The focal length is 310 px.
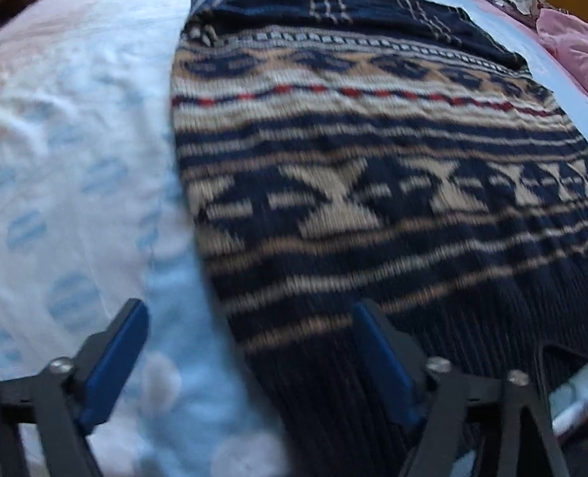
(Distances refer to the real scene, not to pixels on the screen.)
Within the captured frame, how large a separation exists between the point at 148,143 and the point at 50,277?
0.335 ft

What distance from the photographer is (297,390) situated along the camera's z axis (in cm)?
11.5

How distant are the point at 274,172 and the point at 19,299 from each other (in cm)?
15.9

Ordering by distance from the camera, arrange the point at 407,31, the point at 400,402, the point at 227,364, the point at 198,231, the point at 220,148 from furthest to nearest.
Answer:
the point at 407,31 > the point at 220,148 > the point at 198,231 > the point at 227,364 > the point at 400,402

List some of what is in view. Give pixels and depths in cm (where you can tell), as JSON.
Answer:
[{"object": "knitted sweater", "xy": [384, 179], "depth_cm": 16.9}, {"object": "dark cable", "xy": [585, 360]}, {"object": "bed sheet", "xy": [31, 179], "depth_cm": 14.8}]

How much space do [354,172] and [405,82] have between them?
0.127 metres

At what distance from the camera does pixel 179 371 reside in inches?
4.66

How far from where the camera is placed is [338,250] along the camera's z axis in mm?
145

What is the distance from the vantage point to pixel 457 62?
0.902ft

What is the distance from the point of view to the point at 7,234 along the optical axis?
127 mm

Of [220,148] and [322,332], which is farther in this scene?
[220,148]

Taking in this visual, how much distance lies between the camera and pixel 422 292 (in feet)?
0.460

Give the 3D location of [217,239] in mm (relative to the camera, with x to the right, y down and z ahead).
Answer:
(-36, 0, 141)

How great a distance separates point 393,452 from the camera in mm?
104

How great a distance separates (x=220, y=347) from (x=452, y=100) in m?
0.258

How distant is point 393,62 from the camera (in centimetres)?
24.4

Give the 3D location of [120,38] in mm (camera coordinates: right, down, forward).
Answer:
(-176, -213, 238)

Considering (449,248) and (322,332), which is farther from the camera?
(449,248)
